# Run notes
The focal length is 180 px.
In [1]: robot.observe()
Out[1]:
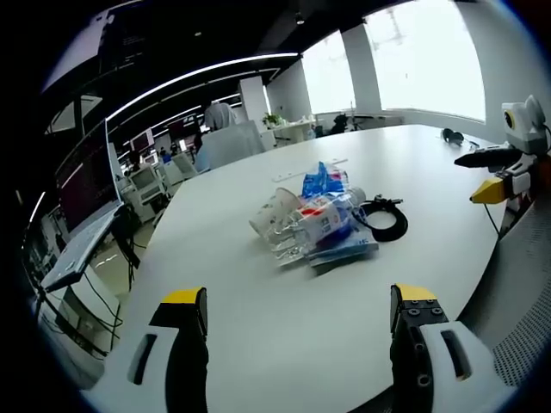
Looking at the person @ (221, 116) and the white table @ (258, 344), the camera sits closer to the white table.
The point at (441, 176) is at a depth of 410 mm.
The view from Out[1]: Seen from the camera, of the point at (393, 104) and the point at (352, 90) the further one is the point at (352, 90).
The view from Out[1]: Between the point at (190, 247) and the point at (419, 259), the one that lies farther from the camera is the point at (190, 247).
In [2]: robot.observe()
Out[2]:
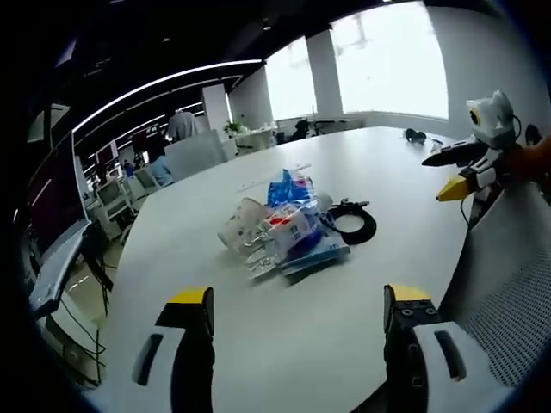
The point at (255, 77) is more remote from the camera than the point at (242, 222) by 3797 mm.
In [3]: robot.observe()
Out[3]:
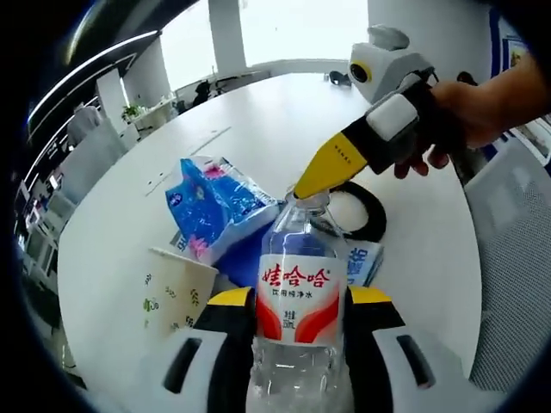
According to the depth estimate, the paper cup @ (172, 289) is 98 mm from the camera.
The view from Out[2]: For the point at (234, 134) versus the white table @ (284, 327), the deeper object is the point at (234, 134).
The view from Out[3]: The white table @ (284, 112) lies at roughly 488 mm from the camera.
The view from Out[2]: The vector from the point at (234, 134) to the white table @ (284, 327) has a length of 3794 mm.
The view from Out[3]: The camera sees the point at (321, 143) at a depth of 334 mm.
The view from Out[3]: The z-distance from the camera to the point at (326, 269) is 94 mm.
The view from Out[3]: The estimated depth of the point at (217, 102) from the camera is 753 mm.
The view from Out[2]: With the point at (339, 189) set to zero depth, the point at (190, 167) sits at 672 mm.
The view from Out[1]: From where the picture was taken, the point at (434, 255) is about 209 mm away.
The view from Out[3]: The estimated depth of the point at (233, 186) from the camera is 214 mm.
